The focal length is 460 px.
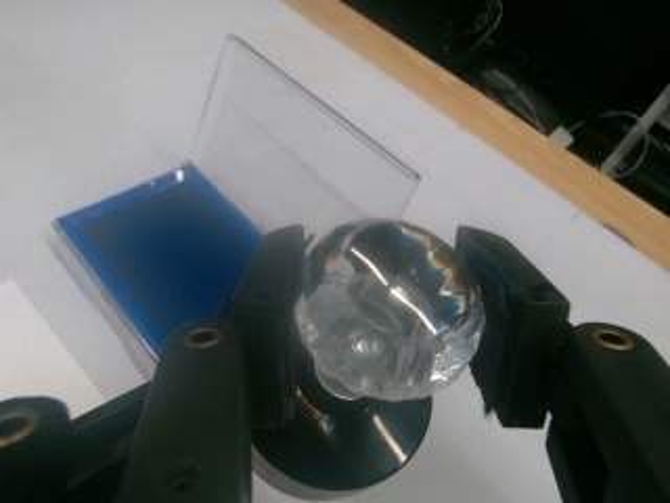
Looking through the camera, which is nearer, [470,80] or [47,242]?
[47,242]

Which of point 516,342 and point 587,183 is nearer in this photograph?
point 516,342

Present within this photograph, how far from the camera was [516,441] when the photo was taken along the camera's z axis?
22.8 cm

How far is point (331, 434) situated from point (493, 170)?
0.315 metres

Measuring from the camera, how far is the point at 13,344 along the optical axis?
0.217m

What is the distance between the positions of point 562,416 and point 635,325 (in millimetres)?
269

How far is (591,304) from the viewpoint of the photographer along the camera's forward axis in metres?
0.293

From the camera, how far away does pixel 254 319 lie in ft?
0.245

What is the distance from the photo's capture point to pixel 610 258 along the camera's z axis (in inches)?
12.74

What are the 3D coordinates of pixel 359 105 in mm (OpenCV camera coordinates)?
(21, -125, 390)

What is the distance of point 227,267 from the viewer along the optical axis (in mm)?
246

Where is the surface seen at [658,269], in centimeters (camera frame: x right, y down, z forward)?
(23.5, 1.3, 32.5)

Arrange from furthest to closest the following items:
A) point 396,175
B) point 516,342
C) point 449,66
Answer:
point 449,66 → point 396,175 → point 516,342

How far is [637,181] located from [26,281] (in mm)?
1764

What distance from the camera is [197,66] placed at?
384 millimetres

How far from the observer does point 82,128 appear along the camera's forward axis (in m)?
0.315

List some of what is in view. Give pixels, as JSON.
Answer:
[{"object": "clear crystal knob", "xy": [386, 307]}]

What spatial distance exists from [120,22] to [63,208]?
225mm
